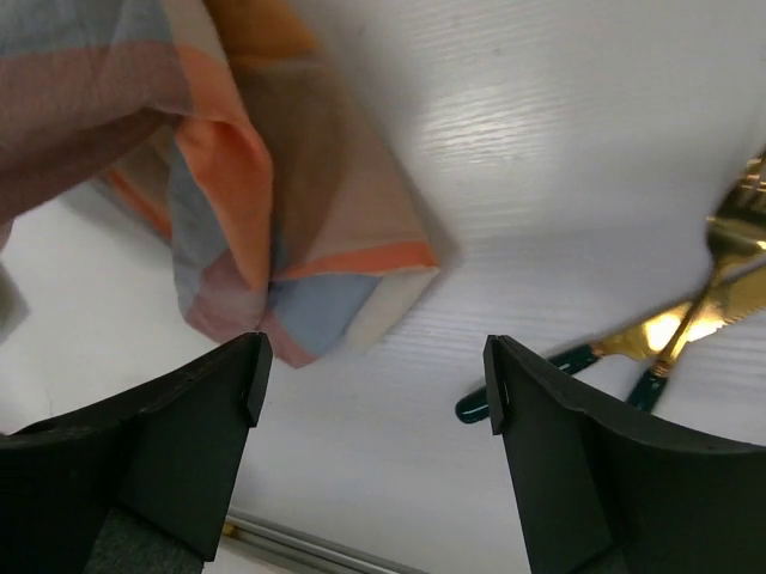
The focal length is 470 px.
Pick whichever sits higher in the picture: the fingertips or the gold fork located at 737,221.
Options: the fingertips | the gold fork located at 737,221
the gold fork located at 737,221
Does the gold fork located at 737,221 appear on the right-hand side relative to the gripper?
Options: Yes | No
Yes
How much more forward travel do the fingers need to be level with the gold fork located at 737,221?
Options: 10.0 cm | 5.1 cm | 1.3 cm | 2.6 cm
5.1 cm
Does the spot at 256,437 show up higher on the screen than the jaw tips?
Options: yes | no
no
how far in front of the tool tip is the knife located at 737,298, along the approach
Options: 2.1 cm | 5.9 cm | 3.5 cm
3.5 cm
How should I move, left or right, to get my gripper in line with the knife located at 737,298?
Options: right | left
right
